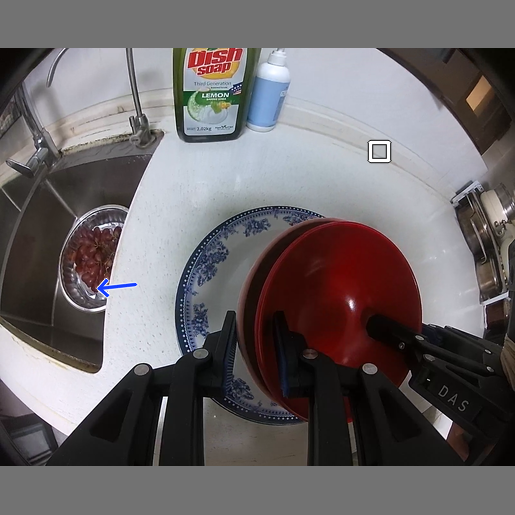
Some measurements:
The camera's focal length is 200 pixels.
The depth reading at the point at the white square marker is 327 mm.
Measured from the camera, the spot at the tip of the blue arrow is 286 mm away.
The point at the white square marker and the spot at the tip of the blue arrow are 652 mm apart.
